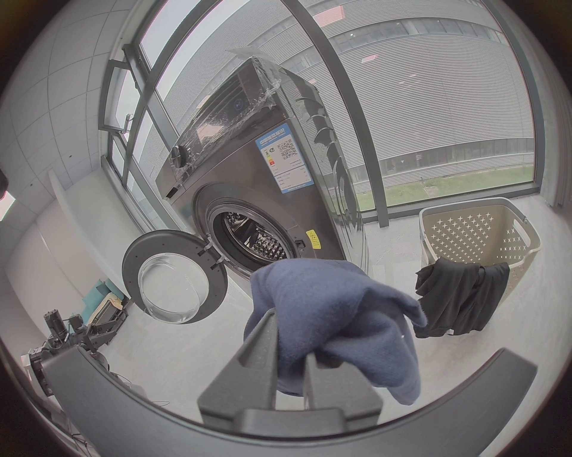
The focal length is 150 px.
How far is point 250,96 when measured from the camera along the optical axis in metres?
0.19

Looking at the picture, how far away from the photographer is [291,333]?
0.07 meters

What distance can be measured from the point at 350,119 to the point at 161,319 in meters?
1.34

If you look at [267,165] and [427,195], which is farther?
[427,195]

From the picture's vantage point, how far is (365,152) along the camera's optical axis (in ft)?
2.31

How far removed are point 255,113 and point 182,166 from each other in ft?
0.86

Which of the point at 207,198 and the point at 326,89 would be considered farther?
the point at 326,89

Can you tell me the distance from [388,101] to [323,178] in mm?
843

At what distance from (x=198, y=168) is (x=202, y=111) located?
0.14 m

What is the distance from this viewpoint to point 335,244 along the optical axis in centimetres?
32.5

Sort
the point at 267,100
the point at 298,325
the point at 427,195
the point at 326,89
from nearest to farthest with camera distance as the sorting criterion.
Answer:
the point at 298,325 < the point at 267,100 < the point at 326,89 < the point at 427,195

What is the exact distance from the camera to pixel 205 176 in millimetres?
348

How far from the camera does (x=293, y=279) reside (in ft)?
0.28

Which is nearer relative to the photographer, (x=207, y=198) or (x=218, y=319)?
(x=207, y=198)

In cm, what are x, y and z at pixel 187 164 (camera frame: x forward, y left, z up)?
(33.5, 25.0, 16.2)

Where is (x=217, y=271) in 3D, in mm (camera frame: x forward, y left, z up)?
(590, 279, -178)

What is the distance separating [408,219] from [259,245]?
947mm

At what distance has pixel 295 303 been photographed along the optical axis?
0.07 meters

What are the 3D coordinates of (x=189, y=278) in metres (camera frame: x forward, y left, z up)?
(0.505, 0.359, -0.186)

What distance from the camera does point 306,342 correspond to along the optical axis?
61 millimetres

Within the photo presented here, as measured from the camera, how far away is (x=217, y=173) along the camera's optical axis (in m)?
0.33

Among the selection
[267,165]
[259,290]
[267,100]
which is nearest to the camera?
[259,290]

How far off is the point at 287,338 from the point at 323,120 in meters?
0.48
